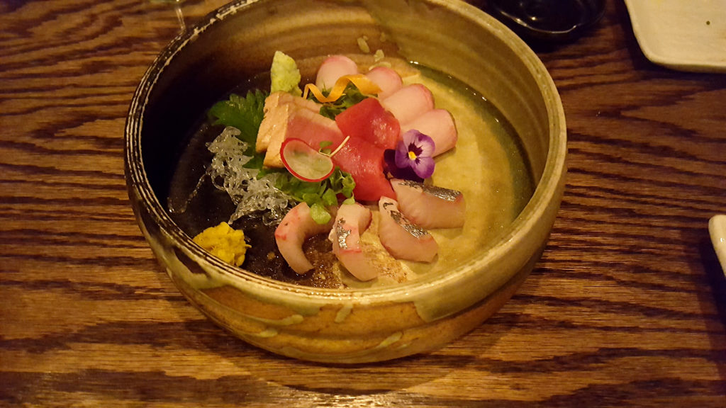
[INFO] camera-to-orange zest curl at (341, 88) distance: 358 mm
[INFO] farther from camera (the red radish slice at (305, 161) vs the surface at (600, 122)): The surface at (600, 122)
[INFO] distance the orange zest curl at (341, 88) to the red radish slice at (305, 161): 56 mm
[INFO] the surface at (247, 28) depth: 370 mm
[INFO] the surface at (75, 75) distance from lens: 410 mm
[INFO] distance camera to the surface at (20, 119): 385 mm
